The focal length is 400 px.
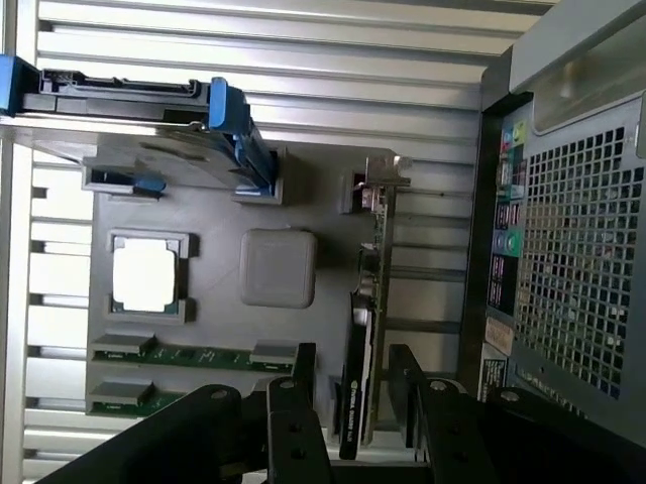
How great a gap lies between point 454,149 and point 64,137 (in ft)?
0.802

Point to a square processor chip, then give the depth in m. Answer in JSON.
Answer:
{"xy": [144, 277], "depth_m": 0.273}

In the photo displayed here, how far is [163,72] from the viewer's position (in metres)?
0.290

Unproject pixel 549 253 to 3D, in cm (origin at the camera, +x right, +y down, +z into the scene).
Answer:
(12.1, 0.4, 21.1)

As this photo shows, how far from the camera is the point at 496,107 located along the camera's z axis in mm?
261

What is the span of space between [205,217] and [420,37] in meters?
0.204

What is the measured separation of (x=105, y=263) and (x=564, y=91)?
1.048 ft

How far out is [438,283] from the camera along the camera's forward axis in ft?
0.973

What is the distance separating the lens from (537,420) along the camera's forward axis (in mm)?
89

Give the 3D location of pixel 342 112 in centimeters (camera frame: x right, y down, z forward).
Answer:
(1.5, -9.9, 29.1)

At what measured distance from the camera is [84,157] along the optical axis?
0.198 metres

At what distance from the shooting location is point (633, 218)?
156mm

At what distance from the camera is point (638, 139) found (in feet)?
0.502

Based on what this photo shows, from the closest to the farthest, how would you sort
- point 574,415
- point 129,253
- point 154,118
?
point 574,415 < point 154,118 < point 129,253

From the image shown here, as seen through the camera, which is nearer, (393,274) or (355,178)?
(355,178)

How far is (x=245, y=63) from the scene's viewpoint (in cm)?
28.9

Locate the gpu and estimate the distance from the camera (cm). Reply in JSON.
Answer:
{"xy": [365, 304], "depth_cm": 21.8}

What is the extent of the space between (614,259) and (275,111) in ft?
0.746

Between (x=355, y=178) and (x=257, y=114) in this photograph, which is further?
(x=257, y=114)
